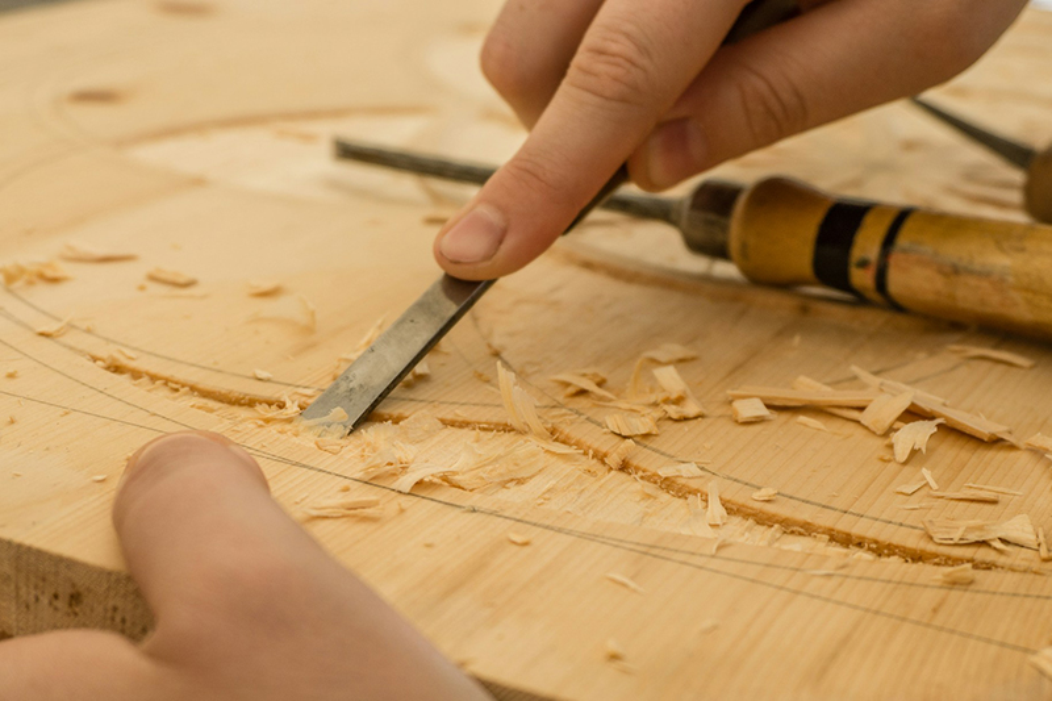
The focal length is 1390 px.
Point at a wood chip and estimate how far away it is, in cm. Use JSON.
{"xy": [805, 396], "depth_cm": 29.5}
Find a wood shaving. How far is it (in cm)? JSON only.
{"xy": [939, 409], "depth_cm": 29.0}
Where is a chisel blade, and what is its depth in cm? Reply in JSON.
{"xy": [410, 339], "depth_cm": 29.4}
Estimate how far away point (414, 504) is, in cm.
26.2
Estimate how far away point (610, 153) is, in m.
0.31
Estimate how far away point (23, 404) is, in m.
0.28
